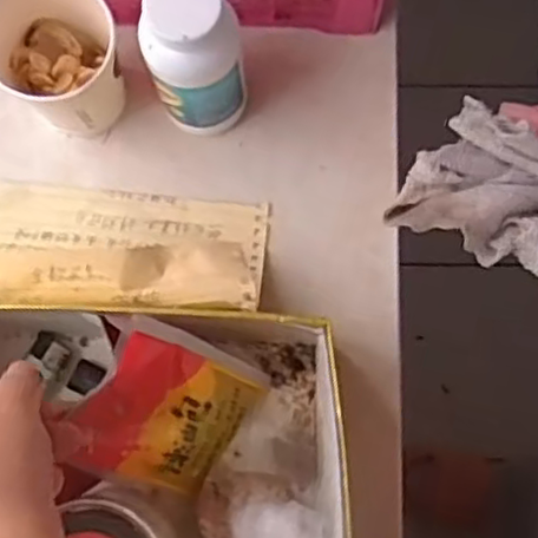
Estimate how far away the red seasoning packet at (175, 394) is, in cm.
40.8
